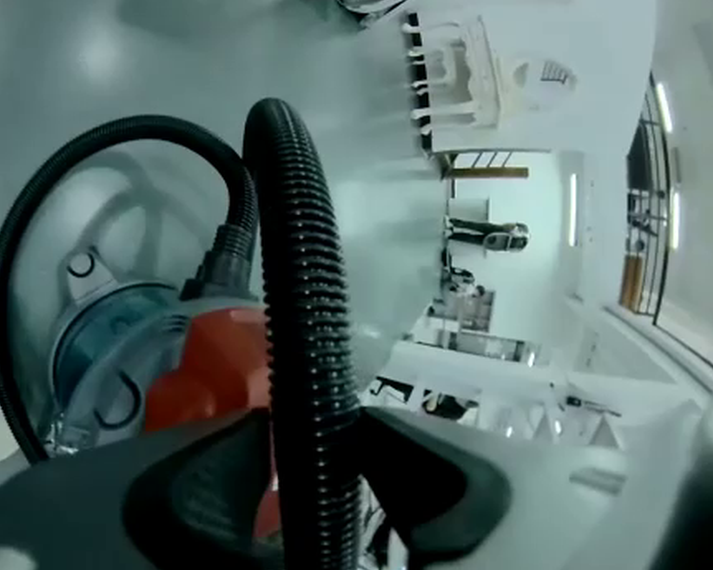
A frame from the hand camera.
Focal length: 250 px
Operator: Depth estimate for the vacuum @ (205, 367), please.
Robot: It's about 15.4cm away.
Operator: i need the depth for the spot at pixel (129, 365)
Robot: Around 13.3cm.
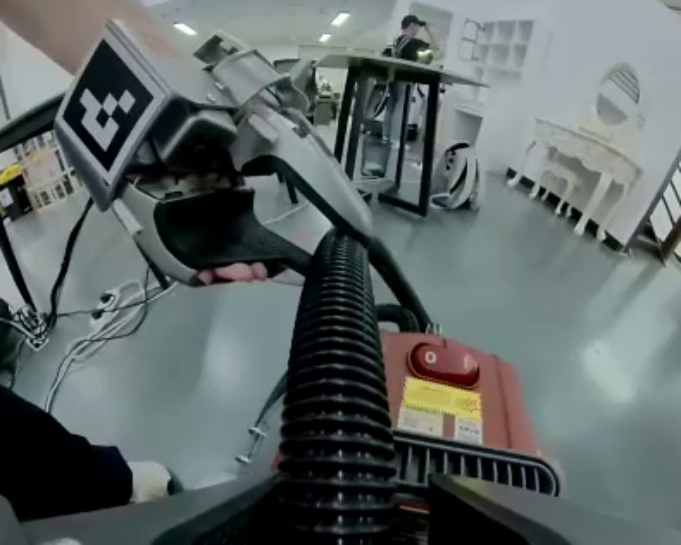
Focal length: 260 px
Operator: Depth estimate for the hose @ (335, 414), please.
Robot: It's about 8.2cm away.
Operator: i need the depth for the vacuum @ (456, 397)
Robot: Around 16.2cm.
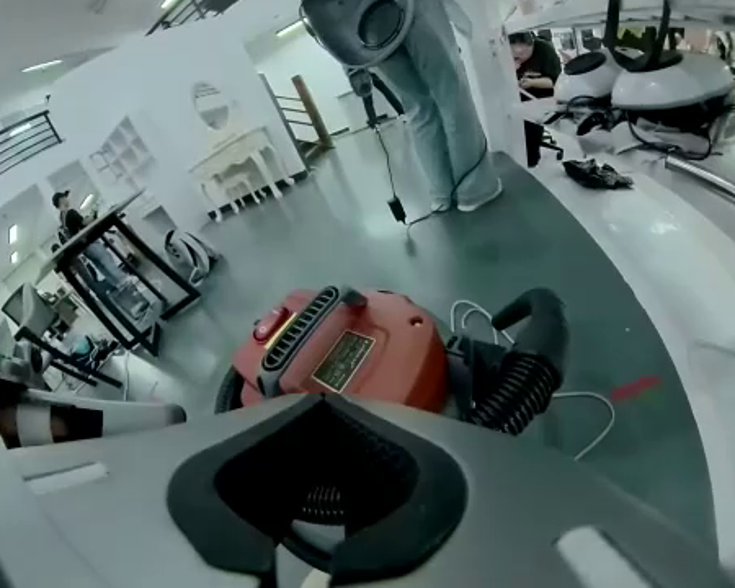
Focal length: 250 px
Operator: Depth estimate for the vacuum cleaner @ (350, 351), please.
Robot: It's about 23.3cm away.
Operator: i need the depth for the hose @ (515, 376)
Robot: Around 18.0cm.
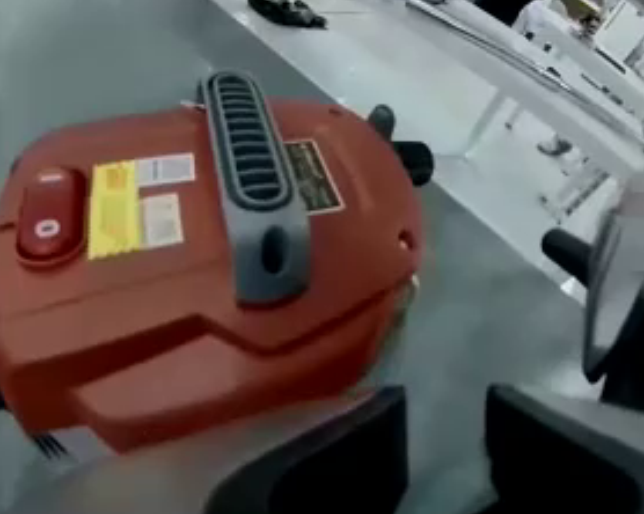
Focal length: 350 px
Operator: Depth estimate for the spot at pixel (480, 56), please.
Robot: It's about 67.8cm away.
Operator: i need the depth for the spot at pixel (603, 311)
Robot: Around 12.1cm.
